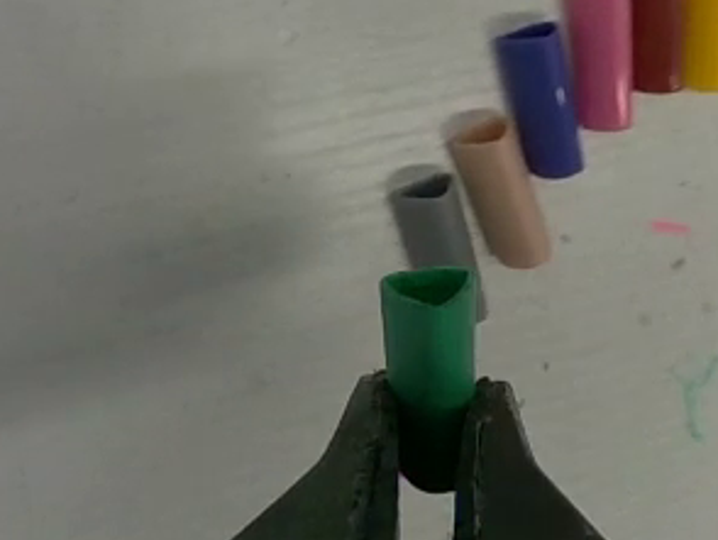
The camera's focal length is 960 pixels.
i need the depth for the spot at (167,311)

Around 18.7cm.

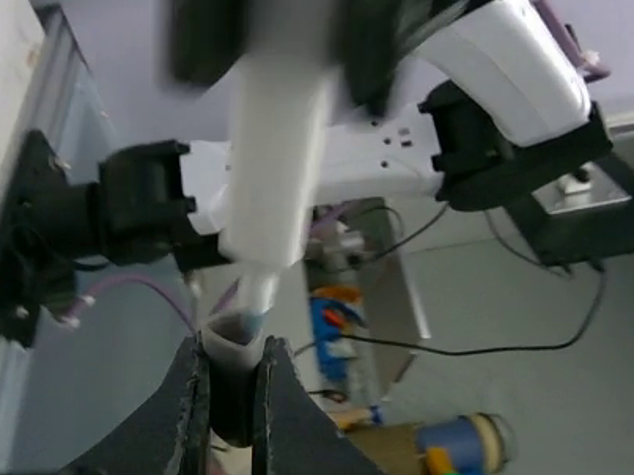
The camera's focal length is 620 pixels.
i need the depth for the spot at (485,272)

Around 359.3cm.

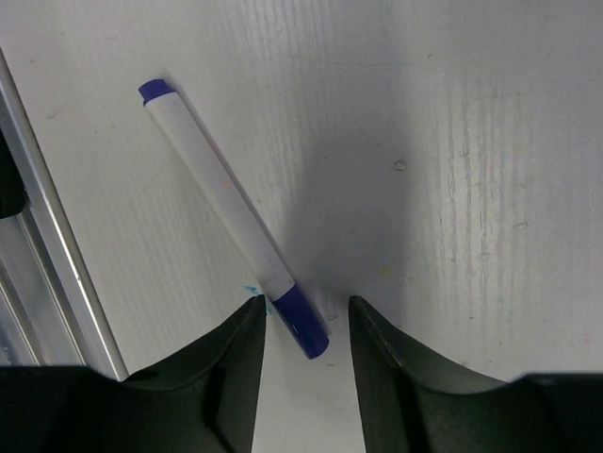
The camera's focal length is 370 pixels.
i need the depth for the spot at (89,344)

Around 18.6cm.

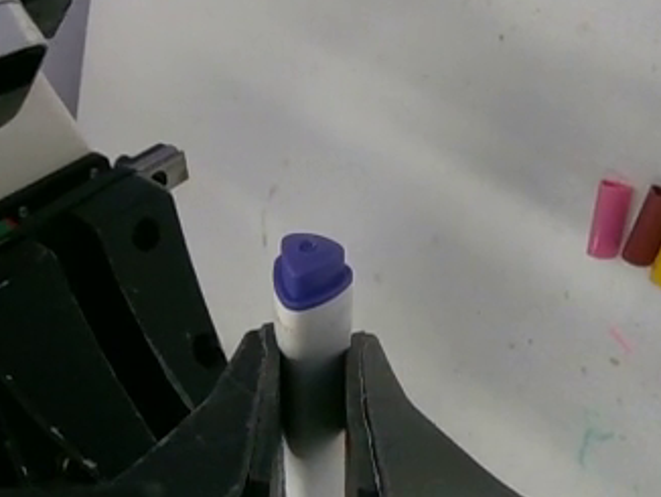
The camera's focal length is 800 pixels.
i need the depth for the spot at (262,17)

Around 46.2cm.

